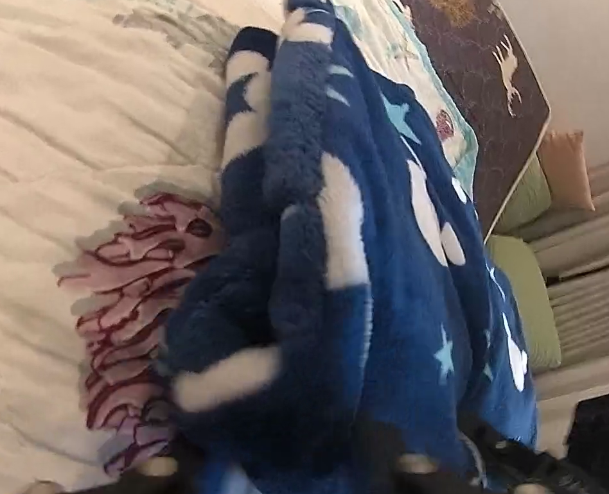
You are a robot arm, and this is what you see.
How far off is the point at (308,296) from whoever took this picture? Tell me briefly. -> From where the picture was taken, the point at (308,296) is about 9.1 cm away.
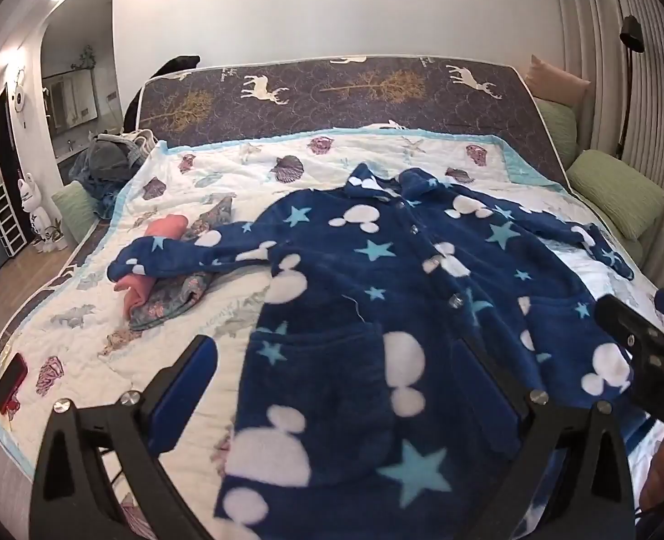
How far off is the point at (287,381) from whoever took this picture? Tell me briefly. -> From where the picture was taken, the point at (287,381) is about 21.4 cm away.
